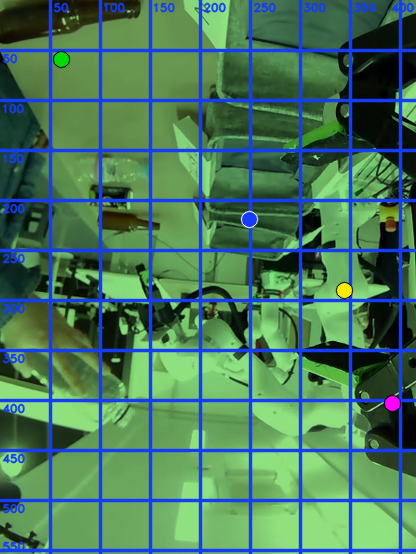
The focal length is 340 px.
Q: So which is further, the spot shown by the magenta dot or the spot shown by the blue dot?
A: The spot shown by the blue dot.
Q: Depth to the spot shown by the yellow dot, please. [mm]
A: 852 millimeters.
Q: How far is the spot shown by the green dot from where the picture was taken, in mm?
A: 409 millimeters.
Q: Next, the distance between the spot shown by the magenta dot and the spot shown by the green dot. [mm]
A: 564 millimeters.
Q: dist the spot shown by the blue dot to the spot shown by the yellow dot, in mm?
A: 336 millimeters.
